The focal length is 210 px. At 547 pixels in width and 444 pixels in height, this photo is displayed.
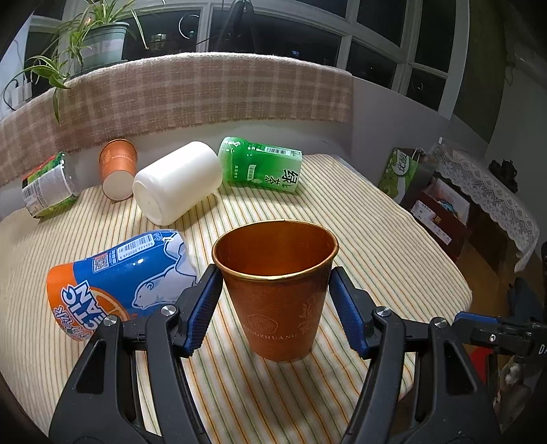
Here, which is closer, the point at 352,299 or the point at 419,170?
the point at 352,299

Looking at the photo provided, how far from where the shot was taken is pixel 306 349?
0.13 m

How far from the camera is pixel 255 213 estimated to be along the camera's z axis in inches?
10.58

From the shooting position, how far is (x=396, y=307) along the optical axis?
181 millimetres

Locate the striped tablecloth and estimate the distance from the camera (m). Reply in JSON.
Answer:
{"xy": [359, 218], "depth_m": 0.288}

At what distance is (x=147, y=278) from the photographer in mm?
116

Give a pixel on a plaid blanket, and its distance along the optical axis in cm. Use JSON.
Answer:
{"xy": [191, 92], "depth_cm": 28.9}

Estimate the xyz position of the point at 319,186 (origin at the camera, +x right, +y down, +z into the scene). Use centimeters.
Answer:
(7.4, -4.8, 34.0)

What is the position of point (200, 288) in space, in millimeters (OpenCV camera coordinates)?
(-35, 34, 91)

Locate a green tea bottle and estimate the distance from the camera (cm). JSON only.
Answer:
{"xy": [263, 163], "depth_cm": 27.9}

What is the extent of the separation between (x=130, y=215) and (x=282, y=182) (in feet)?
0.71

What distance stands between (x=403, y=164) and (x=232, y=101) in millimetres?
588

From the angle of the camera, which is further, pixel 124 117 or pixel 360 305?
pixel 124 117

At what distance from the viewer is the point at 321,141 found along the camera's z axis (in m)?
0.49

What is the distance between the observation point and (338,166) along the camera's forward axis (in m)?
0.41

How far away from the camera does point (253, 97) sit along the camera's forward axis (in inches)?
13.58

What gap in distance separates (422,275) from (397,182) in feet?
1.76

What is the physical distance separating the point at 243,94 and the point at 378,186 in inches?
24.44

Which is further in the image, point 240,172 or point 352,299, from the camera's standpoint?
point 240,172

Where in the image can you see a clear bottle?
(48, 186)

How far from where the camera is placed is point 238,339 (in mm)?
147

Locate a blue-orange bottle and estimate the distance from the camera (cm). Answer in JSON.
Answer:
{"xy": [120, 279], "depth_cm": 10.8}

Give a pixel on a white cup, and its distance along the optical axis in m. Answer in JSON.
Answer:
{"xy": [177, 181], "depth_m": 0.204}
